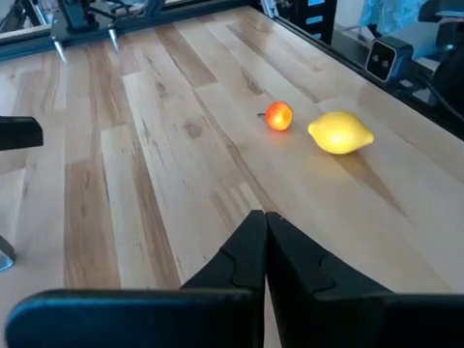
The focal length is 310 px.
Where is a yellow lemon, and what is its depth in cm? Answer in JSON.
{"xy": [341, 134], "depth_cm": 30.8}
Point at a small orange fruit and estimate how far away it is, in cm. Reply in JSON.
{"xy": [278, 115], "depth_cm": 35.4}
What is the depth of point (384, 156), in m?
0.324
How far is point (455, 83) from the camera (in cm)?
35.6
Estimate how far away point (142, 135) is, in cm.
38.8
